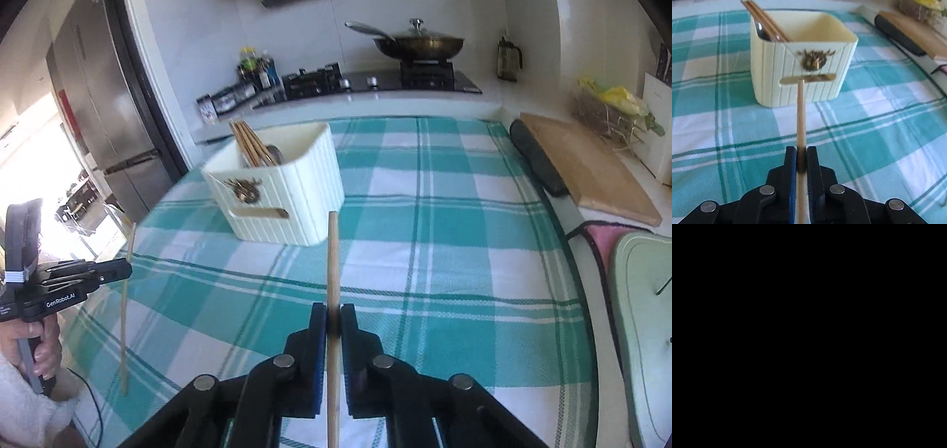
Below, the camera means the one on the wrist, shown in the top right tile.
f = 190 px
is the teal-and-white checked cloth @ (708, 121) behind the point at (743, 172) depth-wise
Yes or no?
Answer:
yes
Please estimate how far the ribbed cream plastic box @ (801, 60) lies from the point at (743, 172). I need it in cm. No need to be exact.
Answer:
About 18 cm apart.
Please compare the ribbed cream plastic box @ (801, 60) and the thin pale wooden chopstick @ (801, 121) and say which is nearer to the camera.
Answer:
The thin pale wooden chopstick is closer to the camera.
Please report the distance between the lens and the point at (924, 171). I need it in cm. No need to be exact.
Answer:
Approximately 29 cm.
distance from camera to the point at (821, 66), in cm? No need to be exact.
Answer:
28 cm, roughly.
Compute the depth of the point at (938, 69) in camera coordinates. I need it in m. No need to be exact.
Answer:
Approximately 0.45 m.
